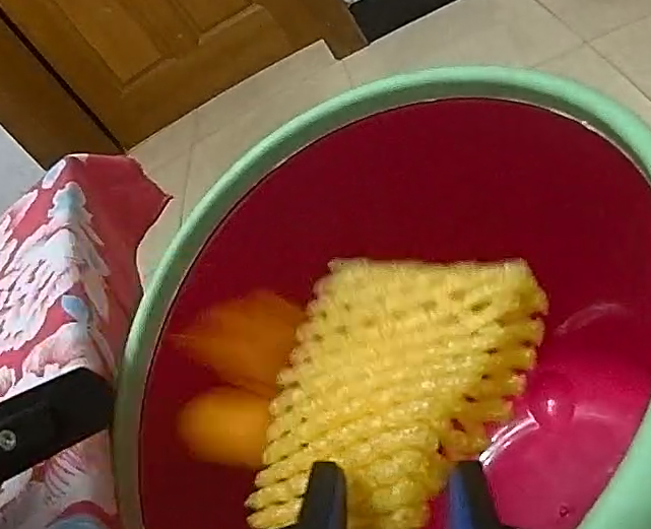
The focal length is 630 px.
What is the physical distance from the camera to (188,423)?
0.282 metres

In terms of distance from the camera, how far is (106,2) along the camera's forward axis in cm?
169.9

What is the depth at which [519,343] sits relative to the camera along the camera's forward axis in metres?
0.133

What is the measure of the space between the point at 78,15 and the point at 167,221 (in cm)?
76.8

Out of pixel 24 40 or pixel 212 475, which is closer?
pixel 212 475

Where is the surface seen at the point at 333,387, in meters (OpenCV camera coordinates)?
(0.002, 0.029, 0.145)

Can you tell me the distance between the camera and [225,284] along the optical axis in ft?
0.997

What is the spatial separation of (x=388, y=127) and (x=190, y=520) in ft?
0.631

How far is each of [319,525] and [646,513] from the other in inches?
2.59

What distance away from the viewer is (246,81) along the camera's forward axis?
73.47 inches

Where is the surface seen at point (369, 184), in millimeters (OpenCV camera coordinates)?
(20, -38, 295)

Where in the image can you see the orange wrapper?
(228, 430)

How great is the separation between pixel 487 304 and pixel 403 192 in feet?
0.542

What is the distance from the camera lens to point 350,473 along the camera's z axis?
0.424 feet

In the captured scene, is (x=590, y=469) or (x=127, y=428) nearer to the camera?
(x=127, y=428)

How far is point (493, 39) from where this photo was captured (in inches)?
52.30

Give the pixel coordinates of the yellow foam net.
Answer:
(401, 390)

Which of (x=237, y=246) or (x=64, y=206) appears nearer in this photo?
(x=237, y=246)

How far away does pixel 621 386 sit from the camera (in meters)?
0.347
